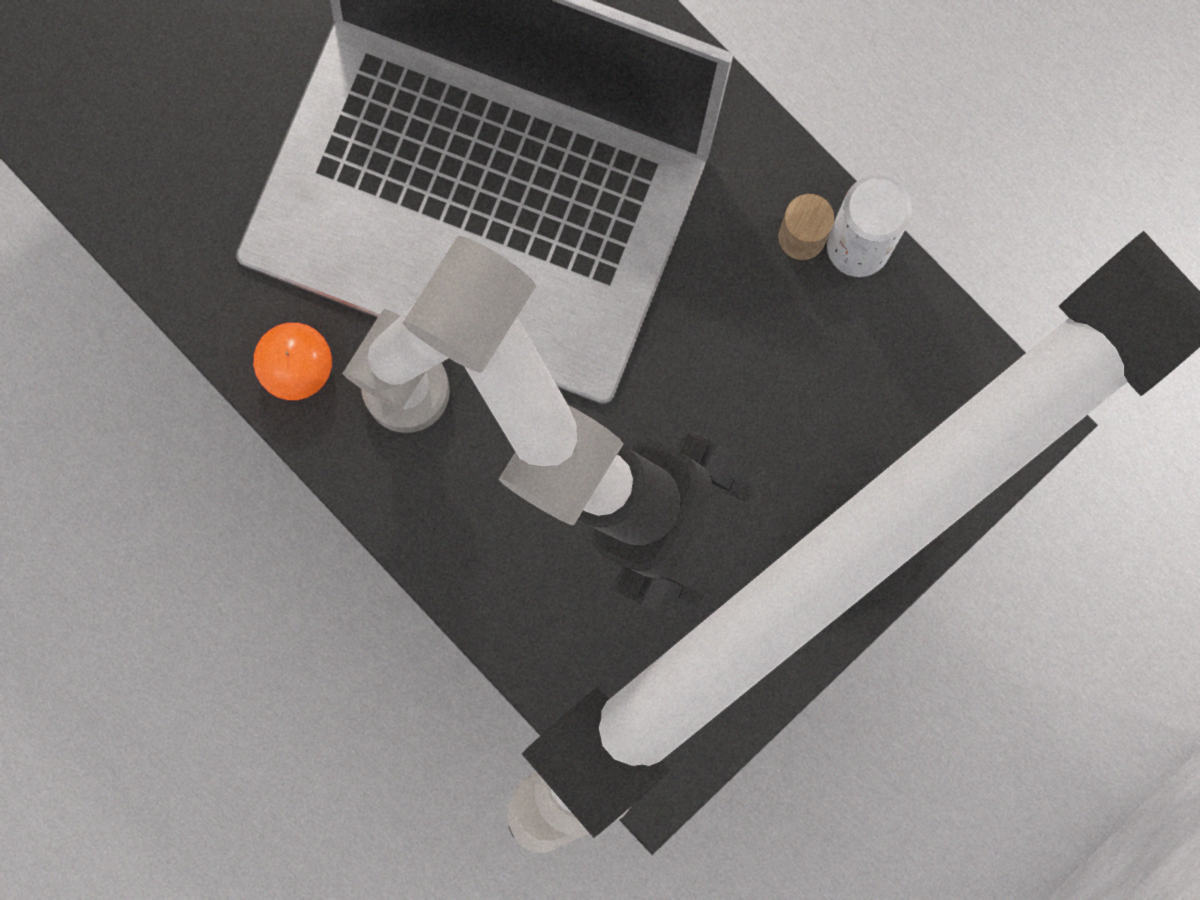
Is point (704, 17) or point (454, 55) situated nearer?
point (454, 55)

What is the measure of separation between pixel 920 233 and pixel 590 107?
2.464ft

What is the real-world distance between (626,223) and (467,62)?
0.616ft

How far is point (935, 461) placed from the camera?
4.375 ft

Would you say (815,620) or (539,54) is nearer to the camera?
(815,620)

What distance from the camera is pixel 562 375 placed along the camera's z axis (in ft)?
6.12

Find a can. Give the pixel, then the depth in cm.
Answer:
(869, 225), 176.1 cm

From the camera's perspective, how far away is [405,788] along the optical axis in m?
2.44

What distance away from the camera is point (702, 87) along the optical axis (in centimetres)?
175.5

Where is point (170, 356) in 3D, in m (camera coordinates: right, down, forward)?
(-0.474, -0.103, 2.507)

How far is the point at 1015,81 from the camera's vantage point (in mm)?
2556

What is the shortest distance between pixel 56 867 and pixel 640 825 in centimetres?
87.0

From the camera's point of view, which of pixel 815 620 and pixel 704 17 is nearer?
pixel 815 620

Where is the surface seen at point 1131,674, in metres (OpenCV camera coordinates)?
(0.576, 0.243, 2.462)

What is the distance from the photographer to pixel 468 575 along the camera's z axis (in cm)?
185.5

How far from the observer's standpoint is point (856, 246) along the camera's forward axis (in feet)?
5.89

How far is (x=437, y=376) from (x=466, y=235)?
127mm

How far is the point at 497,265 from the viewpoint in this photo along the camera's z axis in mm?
1267
